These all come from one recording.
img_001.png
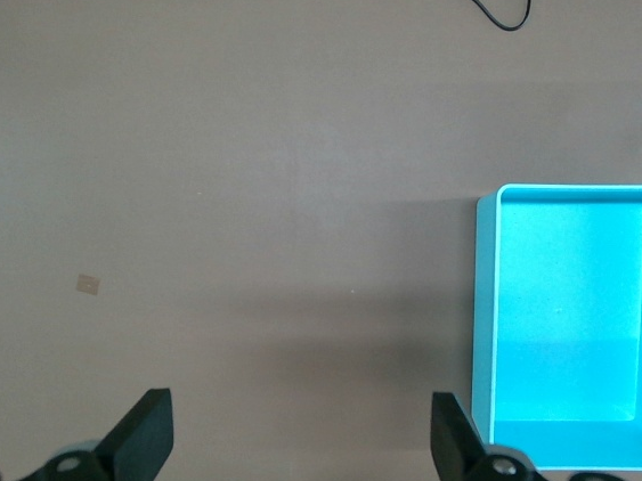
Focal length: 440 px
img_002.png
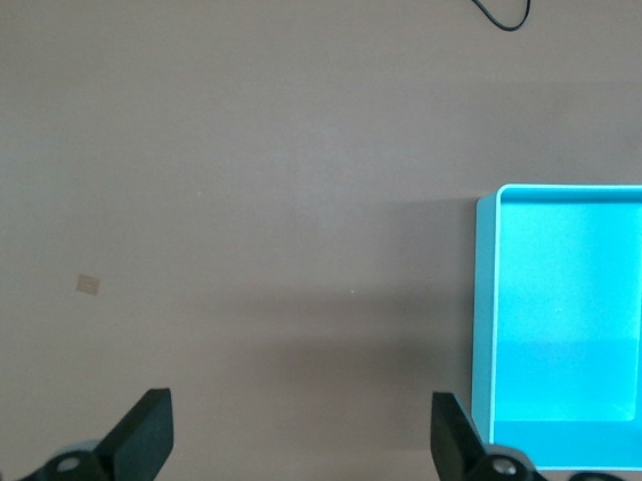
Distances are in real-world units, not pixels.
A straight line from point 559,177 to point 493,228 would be 16 centimeters long.
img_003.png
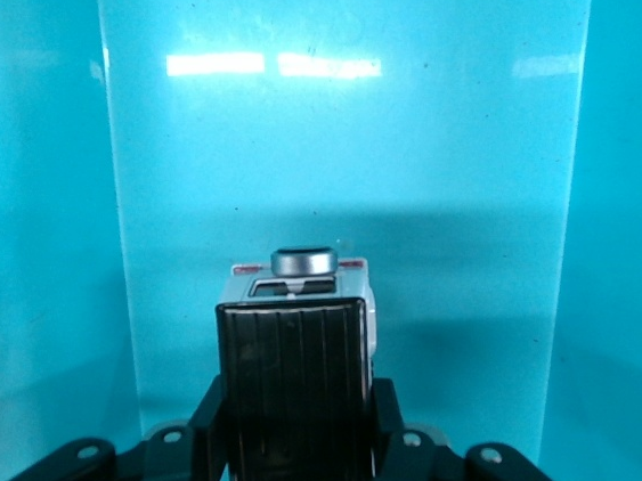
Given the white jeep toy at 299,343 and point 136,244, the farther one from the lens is point 136,244.
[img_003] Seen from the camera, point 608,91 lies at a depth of 18 centimeters.
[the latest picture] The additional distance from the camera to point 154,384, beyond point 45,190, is 7 centimeters.
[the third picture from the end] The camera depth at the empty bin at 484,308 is 52 centimeters.
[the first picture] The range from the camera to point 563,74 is 56 centimeters.
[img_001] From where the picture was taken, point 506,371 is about 58 centimeters away.
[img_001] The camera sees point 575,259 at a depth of 57 centimeters.
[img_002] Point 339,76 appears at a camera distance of 57 centimeters.
